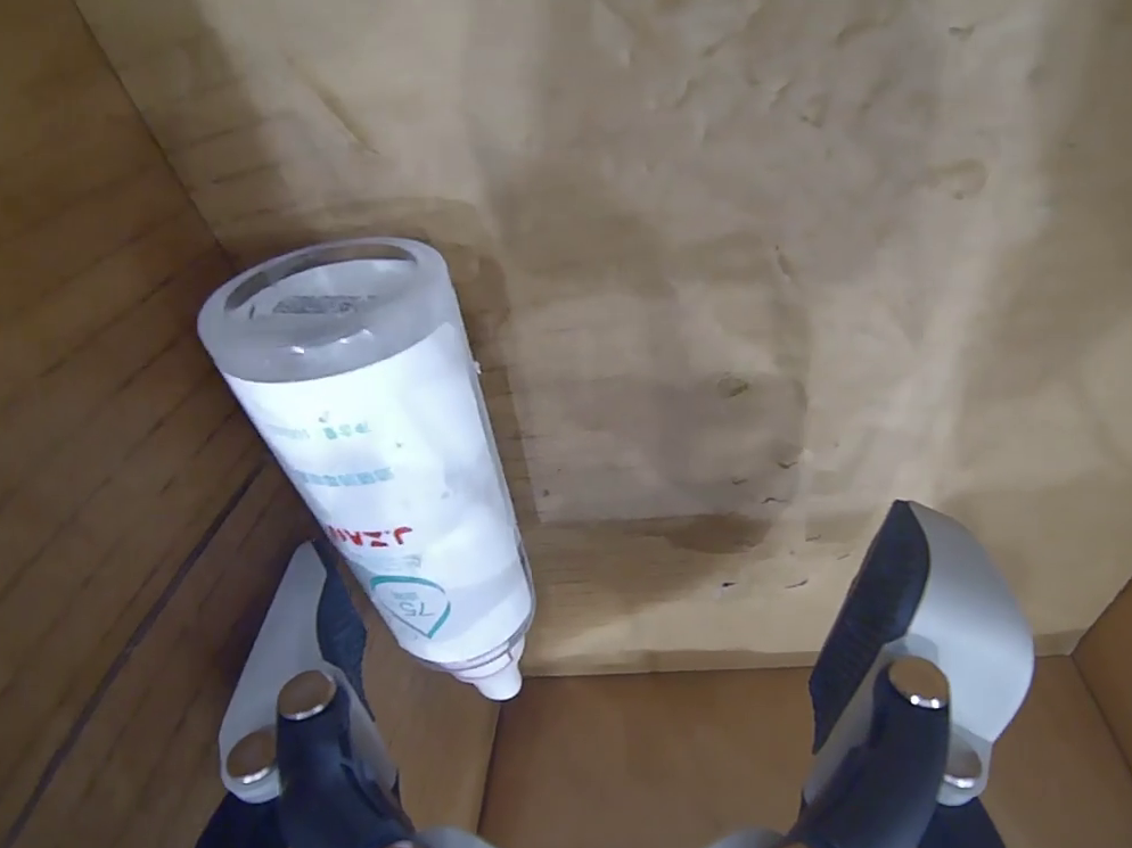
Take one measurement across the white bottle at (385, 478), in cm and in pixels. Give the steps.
Actual size ≈ 4.0 cm
Edge pixels: (317, 520), (488, 417)
Apparent size = sqrt((488 - 317)^2 + (520 - 417)^2) = 200 px
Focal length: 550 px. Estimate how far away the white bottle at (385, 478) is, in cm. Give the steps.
Depth = focal length * actual size / apparent size = 550 * 4.0 / 200 = 11.0 cm
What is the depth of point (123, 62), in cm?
8.5
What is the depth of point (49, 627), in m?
0.071
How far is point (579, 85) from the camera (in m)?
0.092
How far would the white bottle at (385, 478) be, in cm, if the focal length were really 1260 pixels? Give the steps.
Depth = focal length * actual size / apparent size = 1260 * 4.0 / 200 = 25.2 cm
